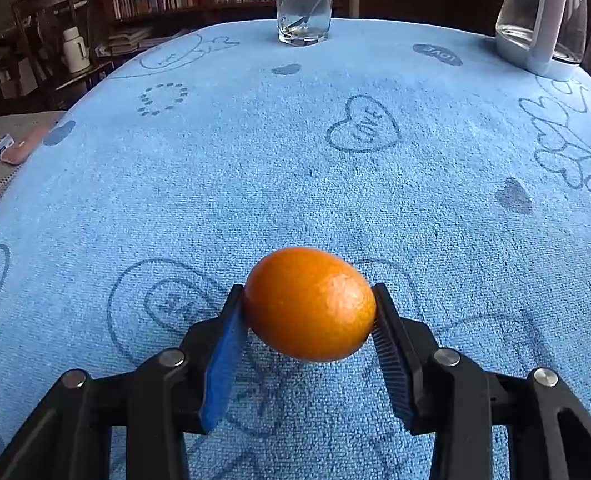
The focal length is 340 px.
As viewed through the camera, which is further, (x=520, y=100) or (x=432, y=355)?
(x=520, y=100)

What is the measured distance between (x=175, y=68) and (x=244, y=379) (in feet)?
1.124

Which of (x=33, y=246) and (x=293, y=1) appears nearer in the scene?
(x=33, y=246)

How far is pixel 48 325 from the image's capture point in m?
0.135

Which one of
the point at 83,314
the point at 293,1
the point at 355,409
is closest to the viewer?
the point at 355,409

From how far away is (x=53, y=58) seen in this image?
143.4 cm

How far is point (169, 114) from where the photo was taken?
0.858ft

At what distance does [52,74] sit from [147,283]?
2184mm

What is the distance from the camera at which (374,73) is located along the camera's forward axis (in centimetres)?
31.4

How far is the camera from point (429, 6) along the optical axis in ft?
4.915

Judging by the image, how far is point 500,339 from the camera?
134 millimetres

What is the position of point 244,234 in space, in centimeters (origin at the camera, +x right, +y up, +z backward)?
(-2.7, 0.3, -18.1)

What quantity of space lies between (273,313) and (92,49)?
2.481 m

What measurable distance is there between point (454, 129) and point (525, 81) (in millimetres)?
203

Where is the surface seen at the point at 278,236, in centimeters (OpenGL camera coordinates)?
(-0.9, 0.2, -17.9)

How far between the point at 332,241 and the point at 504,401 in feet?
0.404

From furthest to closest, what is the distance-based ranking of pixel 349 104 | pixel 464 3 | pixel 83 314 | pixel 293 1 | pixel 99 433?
pixel 464 3 → pixel 293 1 → pixel 349 104 → pixel 83 314 → pixel 99 433

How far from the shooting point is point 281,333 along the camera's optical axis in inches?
3.89

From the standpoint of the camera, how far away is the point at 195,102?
275 mm

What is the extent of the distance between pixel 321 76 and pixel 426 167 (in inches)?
6.12

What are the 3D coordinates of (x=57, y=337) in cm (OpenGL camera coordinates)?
(-11.5, -5.0, -13.2)

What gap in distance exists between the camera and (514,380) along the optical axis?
0.229 feet

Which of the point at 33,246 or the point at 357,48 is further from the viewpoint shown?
the point at 357,48
